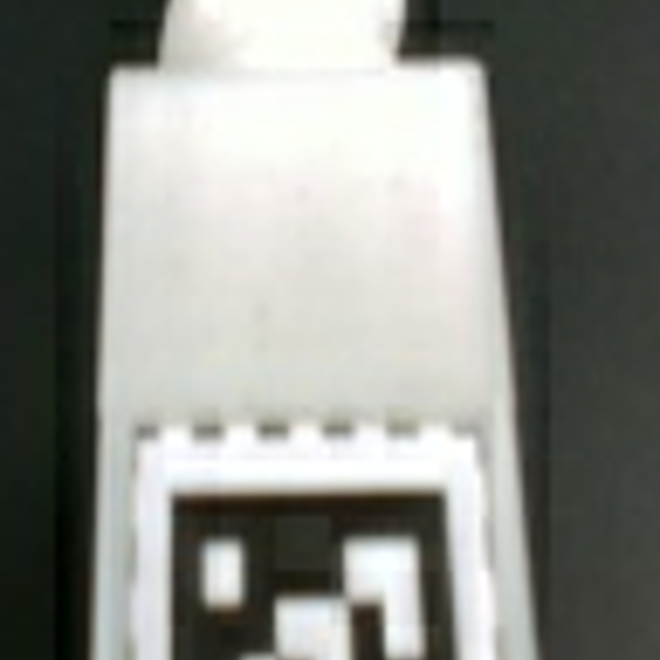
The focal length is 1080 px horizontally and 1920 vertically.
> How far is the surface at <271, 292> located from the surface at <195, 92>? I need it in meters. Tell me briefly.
roughly 0.012 meters
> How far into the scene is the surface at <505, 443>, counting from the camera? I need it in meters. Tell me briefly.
0.077 meters from the camera.
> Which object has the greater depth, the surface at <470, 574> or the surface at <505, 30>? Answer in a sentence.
The surface at <505, 30> is the more distant one.
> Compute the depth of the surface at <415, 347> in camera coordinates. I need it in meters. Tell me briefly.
0.079 meters.
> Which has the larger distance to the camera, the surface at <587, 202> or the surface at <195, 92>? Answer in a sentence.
The more distant is the surface at <587, 202>.
